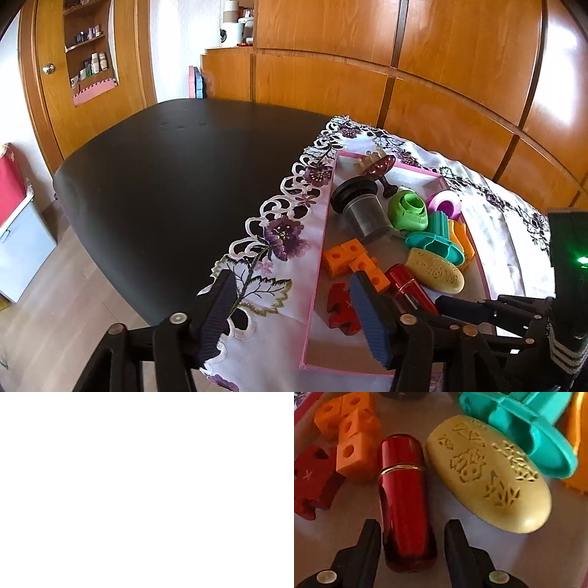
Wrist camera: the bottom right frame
Does the red tube at pixel (406, 500) fit in 0.04 meters of space side to side? Answer yes or no.
yes
Distance, the yellow soap at pixel (489, 472) to the red tube at pixel (406, 500)? Reply in plain English.
~0.041 meters
